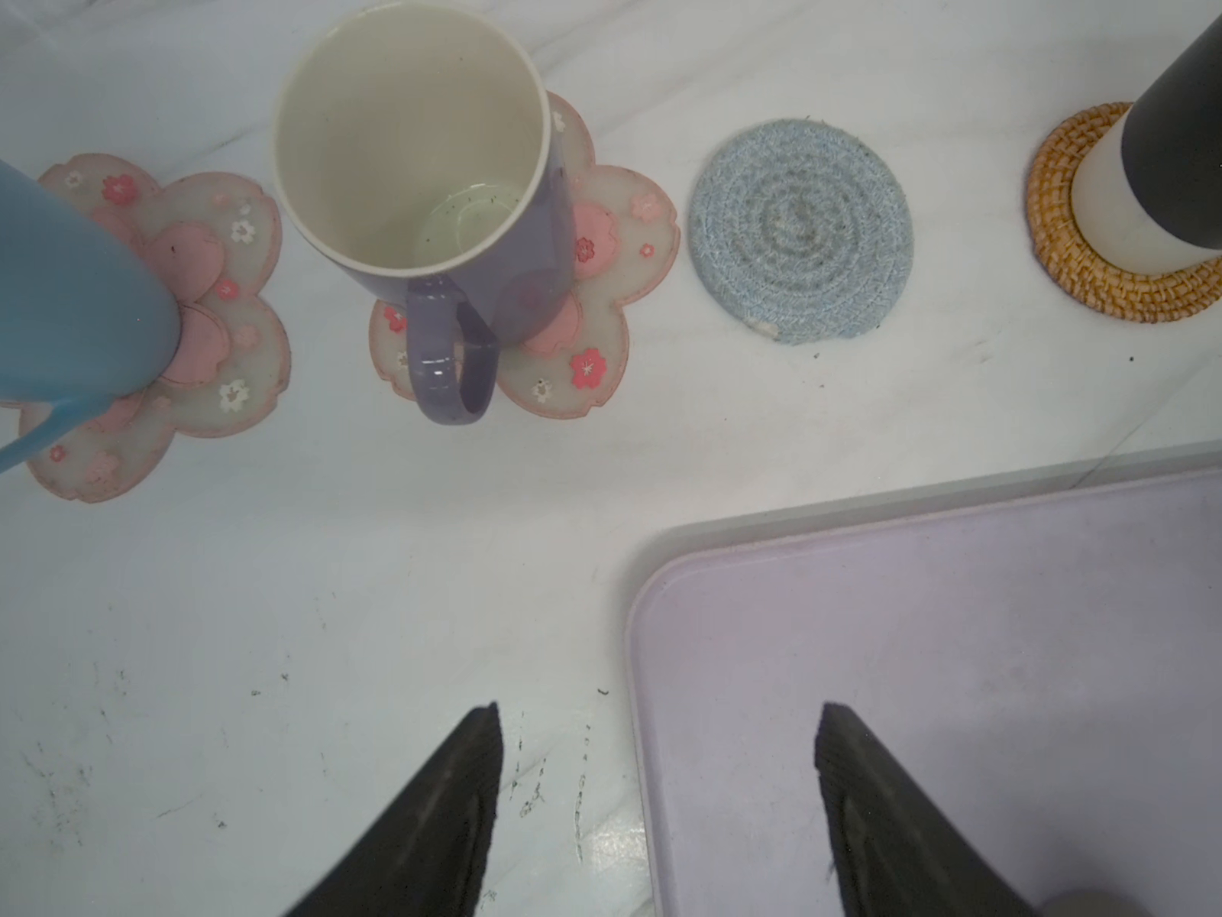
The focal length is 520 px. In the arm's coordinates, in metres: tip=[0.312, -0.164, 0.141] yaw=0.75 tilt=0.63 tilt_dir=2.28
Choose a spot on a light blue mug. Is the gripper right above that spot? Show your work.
Light blue mug: at (55, 313)
Spot straight below the gripper: (654, 622)
Error right in the picture ≈ -0.213 m
Error up in the picture ≈ 0.107 m
Picture right, in the arm's axes = (cos(yaw), sin(yaw)) = (cos(0.75), sin(0.75)) = (0.732, 0.682)
Picture up, in the arm's axes = (-sin(yaw), cos(yaw)) = (-0.682, 0.732)
Move = error right × picture right + error up × picture up = -0.213 × (0.732, 0.682) + 0.107 × (-0.682, 0.732) = (-0.229, -0.067) m
New position = tip + move = (0.312, -0.164) + (-0.229, -0.067) = (0.083, -0.231) m
Length of the move = √((-0.229)² + (-0.067)²) = 0.239 m
Lined up (within 0.02 m)? 0.239 ≥ 0.02, so no
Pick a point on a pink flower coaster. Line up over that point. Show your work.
Pink flower coaster: at (559, 377)
Spot straight below the gripper: (654, 622)
Error right in the picture ≈ -0.044 m
Error up in the picture ≈ 0.102 m
Picture right, in the arm's axes = (cos(yaw), sin(yaw)) = (cos(0.75), sin(0.75)) = (0.732, 0.682)
Picture up, in the arm's axes = (-sin(yaw), cos(yaw)) = (-0.682, 0.732)
Move = error right × picture right + error up × picture up = -0.044 × (0.732, 0.682) + 0.102 × (-0.682, 0.732) = (-0.102, 0.045) m
New position = tip + move = (0.312, -0.164) + (-0.102, 0.045) = (0.210, -0.119) m
Length of the move = √((-0.102)² + 0.045²) = 0.111 m
Lined up before the move (within 0.02 m)? 0.111 ≥ 0.02, so no
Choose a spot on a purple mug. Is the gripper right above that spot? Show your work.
Purple mug: at (417, 160)
Spot straight below the gripper: (654, 622)
Error right in the picture ≈ -0.098 m
Error up in the picture ≈ 0.178 m
Picture right, in the arm's axes = (cos(yaw), sin(yaw)) = (cos(0.75), sin(0.75)) = (0.732, 0.682)
Picture up, in the arm's axes = (-sin(yaw), cos(yaw)) = (-0.682, 0.732)
Move = error right × picture right + error up × picture up = -0.098 × (0.732, 0.682) + 0.178 × (-0.682, 0.732) = (-0.193, 0.063) m
New position = tip + move = (0.312, -0.164) + (-0.193, 0.063) = (0.119, -0.101) m
Length of the move = √((-0.193)² + 0.063²) = 0.203 m
Lined up (within 0.02 m)? 0.203 ≥ 0.02, so no
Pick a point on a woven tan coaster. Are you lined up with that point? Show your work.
Woven tan coaster: at (1139, 297)
Spot straight below the gripper: (654, 622)
Error right in the picture ≈ 0.231 m
Error up in the picture ≈ 0.138 m
Picture right, in the arm's axes = (cos(yaw), sin(yaw)) = (cos(0.75), sin(0.75)) = (0.732, 0.682)
Picture up, in the arm's axes = (-sin(yaw), cos(yaw)) = (-0.682, 0.732)
Move = error right × picture right + error up × picture up = 0.231 × (0.732, 0.682) + 0.138 × (-0.682, 0.732) = (0.075, 0.259) m
New position = tip + move = (0.312, -0.164) + (0.075, 0.259) = (0.387, 0.095) m
Length of the move = √(0.075² + 0.259²) = 0.270 m
Lined up (within 0.02 m)? 0.270 ≥ 0.02, so no
